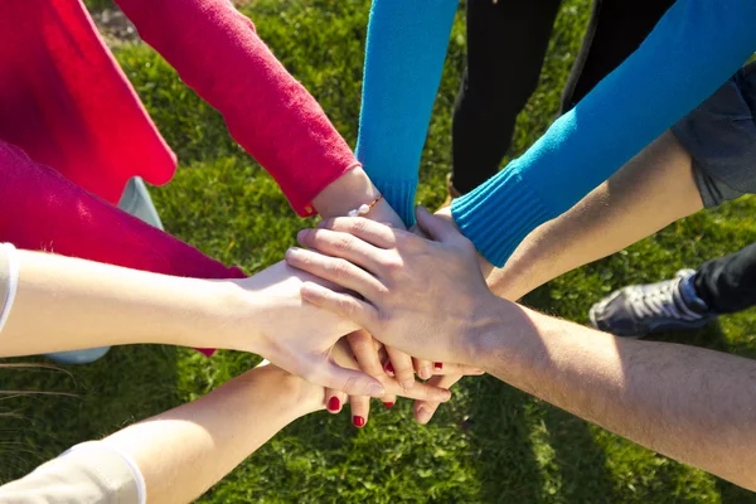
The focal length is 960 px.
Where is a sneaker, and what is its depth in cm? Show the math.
Position in the image: (652, 308)
Opposite edges: (589, 316), (702, 300)
Apparent size = sqrt((702 - 589)^2 + (316 - 300)^2) = 114 px
Actual size ≈ 22.0 cm
Distance = focal length * actual size / apparent size = 960 * 22.0 / 114 = 185.3 cm
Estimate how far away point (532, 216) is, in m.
1.367
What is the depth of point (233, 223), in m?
1.957
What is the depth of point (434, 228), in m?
1.430
